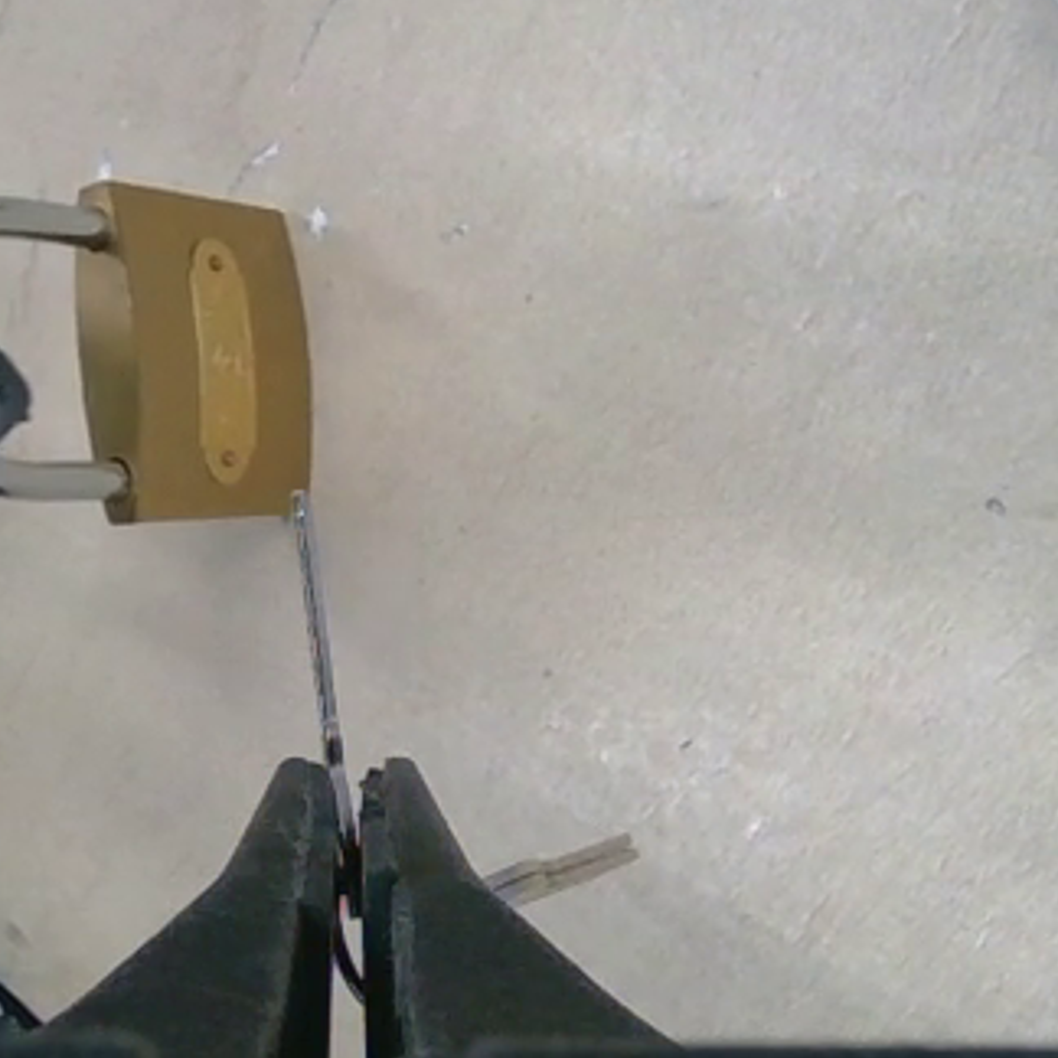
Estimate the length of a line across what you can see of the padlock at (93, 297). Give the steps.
Physical size ≈ 5.9 cm
Endpoints: (93, 187), (93, 497)
Size in pixels = 497 - 187 = 310 px
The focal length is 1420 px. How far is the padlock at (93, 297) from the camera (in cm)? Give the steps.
Distance from the camera = focal length × physical size / size in pixels = 1420 × 5.9 / 310 = 27.0 cm
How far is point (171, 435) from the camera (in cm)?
28.1
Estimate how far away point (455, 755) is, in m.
0.296
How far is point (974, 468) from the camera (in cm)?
22.5
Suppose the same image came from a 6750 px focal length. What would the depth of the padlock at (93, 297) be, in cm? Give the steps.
Distance from the camera = focal length × physical size / size in pixels = 6750 × 5.9 / 310 = 128.5 cm
